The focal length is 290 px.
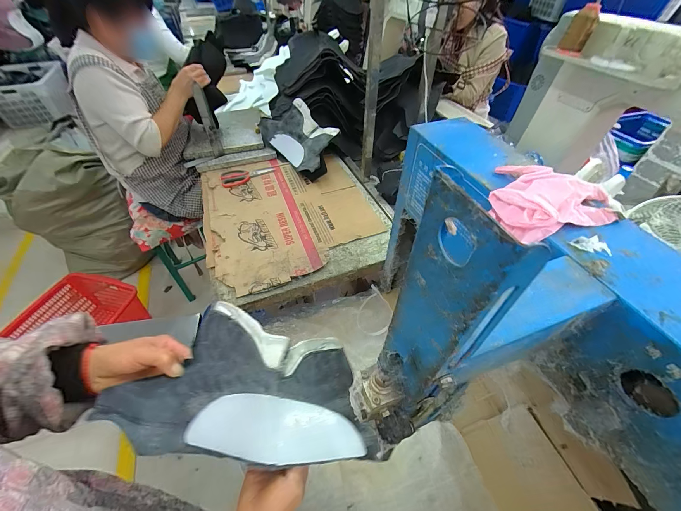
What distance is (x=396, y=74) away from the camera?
3.454 feet

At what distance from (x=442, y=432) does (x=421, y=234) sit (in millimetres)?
550

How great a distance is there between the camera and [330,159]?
105.7 centimetres

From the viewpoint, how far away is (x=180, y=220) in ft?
3.92

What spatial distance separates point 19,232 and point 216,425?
239.4 centimetres

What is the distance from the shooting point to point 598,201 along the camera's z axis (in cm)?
34.9

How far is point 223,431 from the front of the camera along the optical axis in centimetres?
31.9

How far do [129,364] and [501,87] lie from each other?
211.0 centimetres

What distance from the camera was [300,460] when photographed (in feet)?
1.14

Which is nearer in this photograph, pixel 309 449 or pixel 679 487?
pixel 679 487

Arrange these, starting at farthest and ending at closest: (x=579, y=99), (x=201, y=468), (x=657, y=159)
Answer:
(x=657, y=159) > (x=201, y=468) > (x=579, y=99)

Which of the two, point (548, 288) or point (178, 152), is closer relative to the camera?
point (548, 288)

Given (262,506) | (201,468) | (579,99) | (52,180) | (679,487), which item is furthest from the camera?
(52,180)

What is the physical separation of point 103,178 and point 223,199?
83.6 cm

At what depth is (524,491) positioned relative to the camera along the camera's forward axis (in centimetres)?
50.1

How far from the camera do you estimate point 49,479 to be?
0.24 meters

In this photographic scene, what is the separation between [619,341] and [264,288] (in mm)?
604

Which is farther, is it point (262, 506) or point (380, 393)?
point (262, 506)

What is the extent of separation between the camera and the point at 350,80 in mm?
1152

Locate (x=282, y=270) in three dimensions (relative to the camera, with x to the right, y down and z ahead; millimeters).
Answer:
(-145, 38, 716)

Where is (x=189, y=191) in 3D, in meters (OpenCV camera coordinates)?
(-0.587, -0.249, 1.119)

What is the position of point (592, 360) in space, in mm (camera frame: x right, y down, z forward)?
(253, 106, 290)

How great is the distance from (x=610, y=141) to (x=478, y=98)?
79.6 cm
